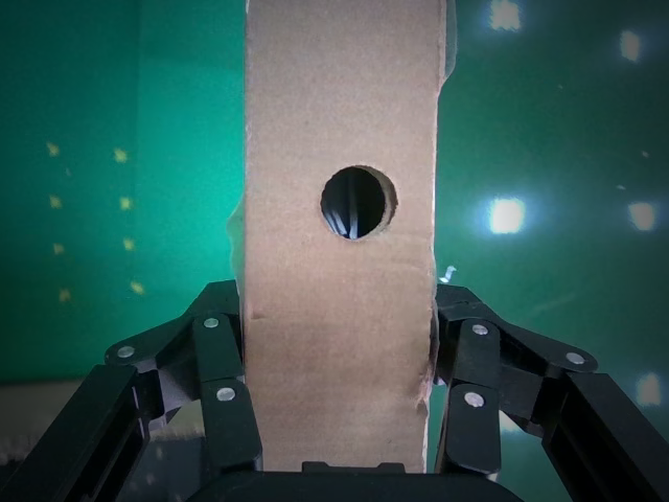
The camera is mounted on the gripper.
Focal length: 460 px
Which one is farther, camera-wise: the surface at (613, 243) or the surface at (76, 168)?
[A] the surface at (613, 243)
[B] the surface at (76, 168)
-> [A]
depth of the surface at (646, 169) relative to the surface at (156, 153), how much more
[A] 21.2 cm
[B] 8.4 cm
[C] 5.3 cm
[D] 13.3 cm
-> [A]
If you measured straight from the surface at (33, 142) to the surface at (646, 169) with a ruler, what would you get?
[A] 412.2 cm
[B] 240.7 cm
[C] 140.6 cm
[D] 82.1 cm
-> [D]
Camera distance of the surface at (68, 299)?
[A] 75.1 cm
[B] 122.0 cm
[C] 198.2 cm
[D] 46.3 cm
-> [D]
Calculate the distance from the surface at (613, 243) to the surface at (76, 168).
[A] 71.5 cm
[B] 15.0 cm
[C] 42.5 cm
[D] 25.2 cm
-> [A]
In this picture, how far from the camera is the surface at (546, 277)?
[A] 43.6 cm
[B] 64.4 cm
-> [B]
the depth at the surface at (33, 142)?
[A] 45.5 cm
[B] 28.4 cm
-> [A]
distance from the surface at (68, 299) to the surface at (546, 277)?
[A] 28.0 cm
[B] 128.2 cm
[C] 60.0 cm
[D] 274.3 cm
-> [C]
